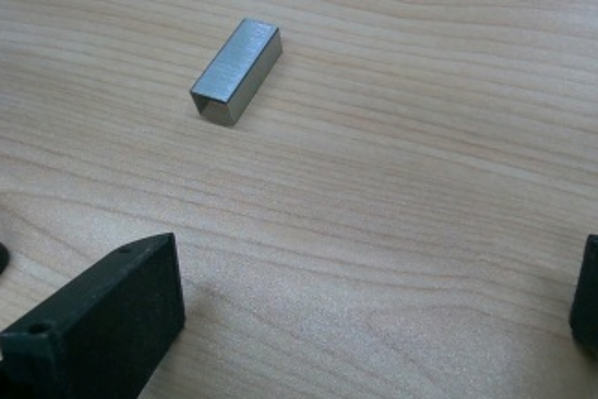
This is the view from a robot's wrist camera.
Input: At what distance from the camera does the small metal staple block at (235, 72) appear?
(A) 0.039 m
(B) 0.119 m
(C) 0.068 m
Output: B
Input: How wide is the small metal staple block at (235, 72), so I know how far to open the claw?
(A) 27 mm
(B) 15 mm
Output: B
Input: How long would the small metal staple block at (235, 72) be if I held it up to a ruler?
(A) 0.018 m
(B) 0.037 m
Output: B
